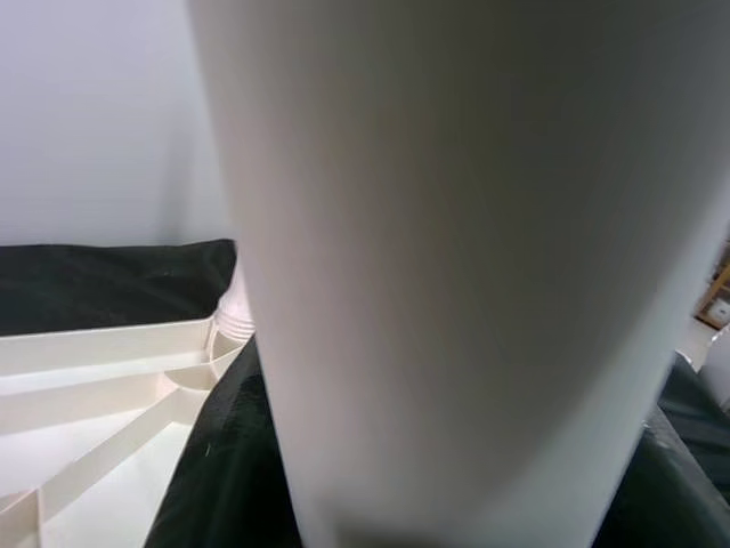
Camera-wise, the surface at column 160, row 337 or the surface at column 299, row 521, which is closer?
I'd say the surface at column 299, row 521.

camera to the surface at column 236, row 41 distance pls
I'd say 46 millimeters.

Guess how far the surface at column 471, row 271 is from the lens.
Approximately 48 millimeters.

What distance is the surface at column 95, row 498 from the camera at?
Approximately 309 millimeters.

